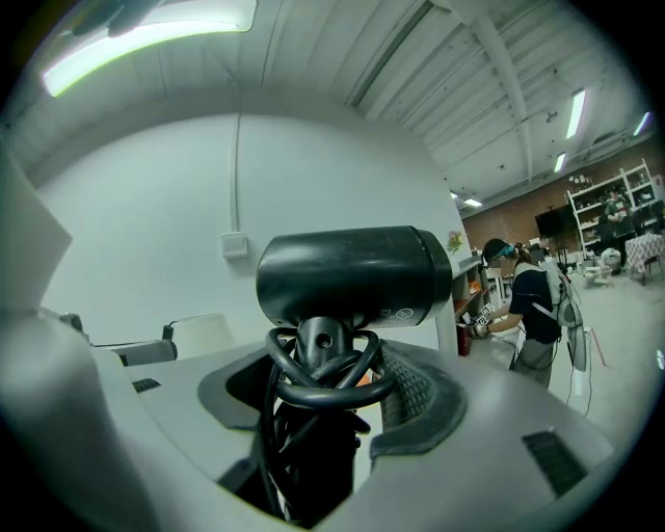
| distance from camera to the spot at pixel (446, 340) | 81.4cm |
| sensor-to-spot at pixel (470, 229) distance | 457.2cm |
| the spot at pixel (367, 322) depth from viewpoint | 10.3cm |
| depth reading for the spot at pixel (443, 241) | 110.7cm |
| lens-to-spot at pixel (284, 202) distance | 64.1cm |
